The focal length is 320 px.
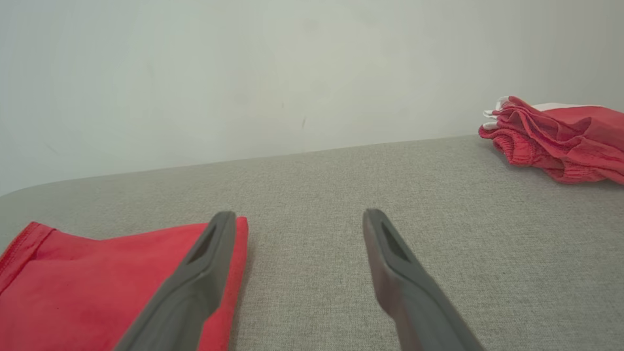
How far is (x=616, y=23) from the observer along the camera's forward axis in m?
0.50

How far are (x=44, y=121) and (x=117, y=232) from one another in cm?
54.8

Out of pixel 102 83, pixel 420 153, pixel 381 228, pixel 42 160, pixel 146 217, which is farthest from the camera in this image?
pixel 42 160

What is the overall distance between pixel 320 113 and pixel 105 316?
1.614ft

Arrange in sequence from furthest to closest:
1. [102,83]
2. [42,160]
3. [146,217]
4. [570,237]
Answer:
1. [42,160]
2. [102,83]
3. [146,217]
4. [570,237]

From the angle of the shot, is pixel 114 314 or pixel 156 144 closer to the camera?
pixel 114 314

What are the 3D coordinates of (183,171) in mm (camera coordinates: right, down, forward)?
(-185, -5, 459)

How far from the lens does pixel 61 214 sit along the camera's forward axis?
15.29 inches

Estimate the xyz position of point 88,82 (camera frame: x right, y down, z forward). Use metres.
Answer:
(-0.437, -0.182, 0.633)

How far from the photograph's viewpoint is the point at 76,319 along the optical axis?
0.18 m

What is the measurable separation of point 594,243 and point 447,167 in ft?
0.49

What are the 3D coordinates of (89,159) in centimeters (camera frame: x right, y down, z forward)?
(-49.3, -3.6, 70.4)

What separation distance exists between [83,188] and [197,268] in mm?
499

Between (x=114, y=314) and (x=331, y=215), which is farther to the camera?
(x=331, y=215)

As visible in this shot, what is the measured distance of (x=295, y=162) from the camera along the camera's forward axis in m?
0.42

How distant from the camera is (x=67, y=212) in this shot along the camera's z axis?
38.9 cm

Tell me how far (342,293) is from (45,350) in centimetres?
17.5

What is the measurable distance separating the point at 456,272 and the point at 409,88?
16.77 inches

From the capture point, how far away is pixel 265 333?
19.1cm

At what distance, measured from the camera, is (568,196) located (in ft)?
0.88

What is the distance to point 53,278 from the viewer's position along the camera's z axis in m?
0.21

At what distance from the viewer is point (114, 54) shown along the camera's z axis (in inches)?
23.91

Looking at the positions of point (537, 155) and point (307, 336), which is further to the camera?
point (537, 155)
